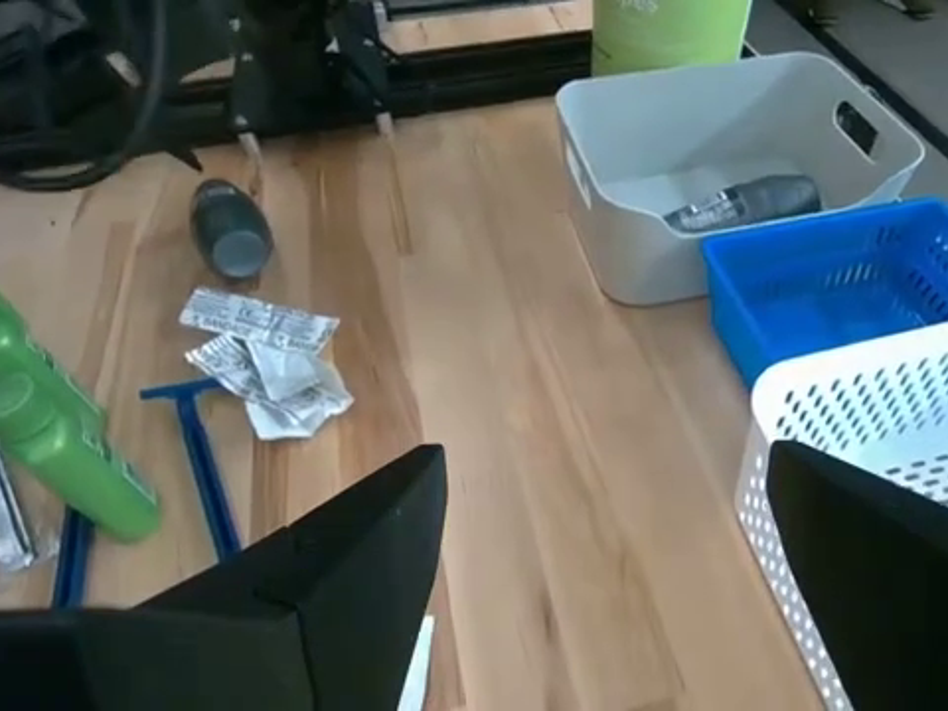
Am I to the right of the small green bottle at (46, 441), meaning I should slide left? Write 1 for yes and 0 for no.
1
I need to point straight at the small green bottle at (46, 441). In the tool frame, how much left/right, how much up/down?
20.9 cm left and 6.2 cm down
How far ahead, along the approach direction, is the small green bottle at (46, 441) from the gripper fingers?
roughly 12.1 cm
